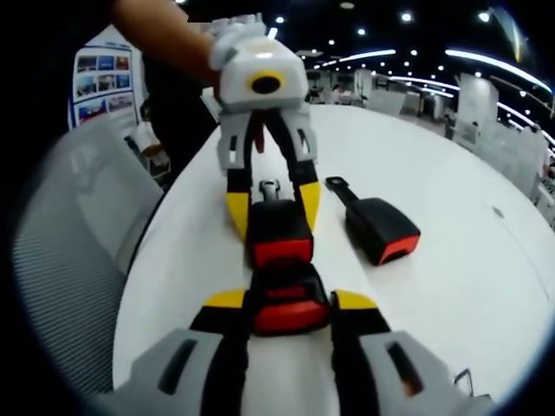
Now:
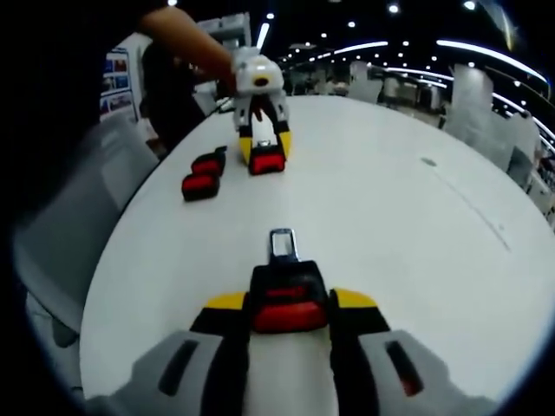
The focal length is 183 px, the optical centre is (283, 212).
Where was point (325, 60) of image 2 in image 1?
[330, 68]
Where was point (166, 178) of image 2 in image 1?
[186, 240]
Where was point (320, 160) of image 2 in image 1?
[426, 220]
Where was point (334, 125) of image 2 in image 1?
[392, 150]
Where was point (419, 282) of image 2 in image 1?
out of view
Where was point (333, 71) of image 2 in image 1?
[337, 79]
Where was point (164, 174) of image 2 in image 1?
[178, 225]
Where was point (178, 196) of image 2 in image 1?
hidden
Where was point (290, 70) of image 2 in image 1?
hidden
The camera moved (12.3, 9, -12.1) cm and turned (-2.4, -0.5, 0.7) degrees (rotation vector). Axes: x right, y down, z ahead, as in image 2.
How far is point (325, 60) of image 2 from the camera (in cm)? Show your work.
Match in image 1: (330, 68)
Lens distortion: too large to triangulate
Depth by eye ~ 422.0 cm
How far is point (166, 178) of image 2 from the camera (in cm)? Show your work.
Match in image 1: (186, 240)
Lens distortion: too large to triangulate
Depth by eye ~ 30.2 cm
